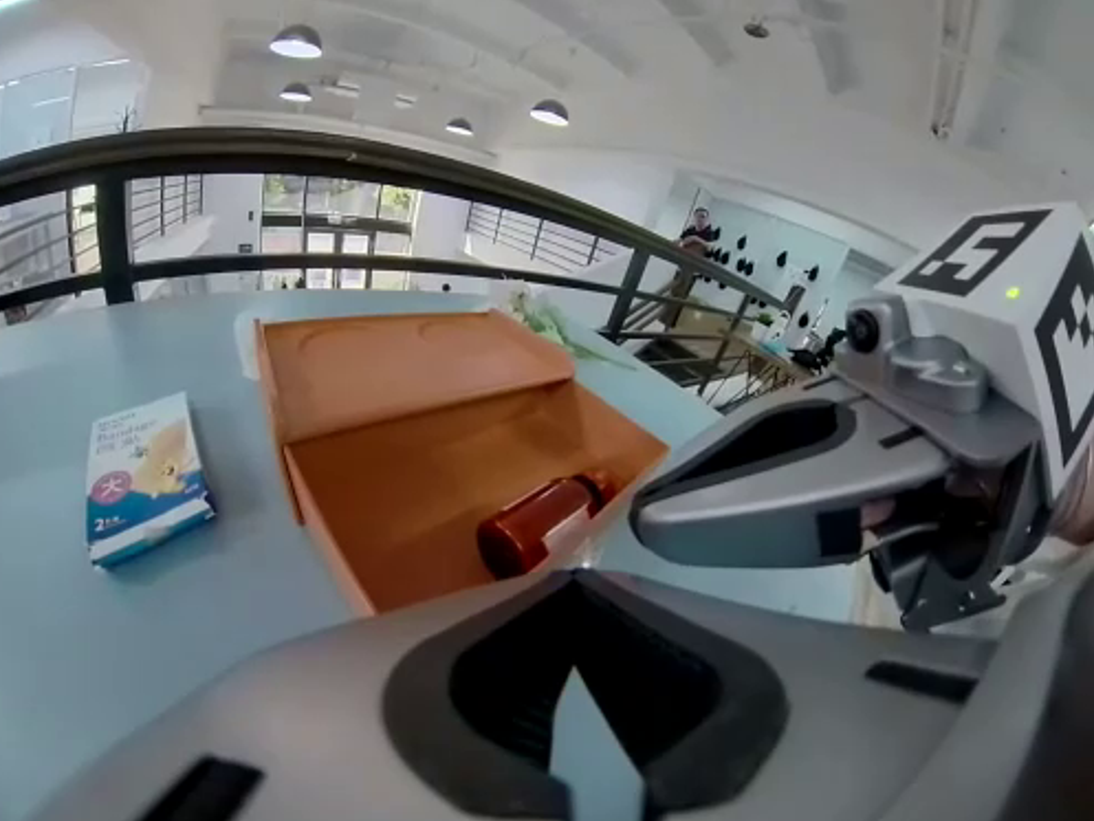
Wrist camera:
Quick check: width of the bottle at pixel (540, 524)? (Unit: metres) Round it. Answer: 0.04 m.
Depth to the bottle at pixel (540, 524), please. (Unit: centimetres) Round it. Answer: 18 cm.
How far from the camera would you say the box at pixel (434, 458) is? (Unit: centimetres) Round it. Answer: 24 cm.
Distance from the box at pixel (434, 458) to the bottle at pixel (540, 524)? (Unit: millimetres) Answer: 112 mm.
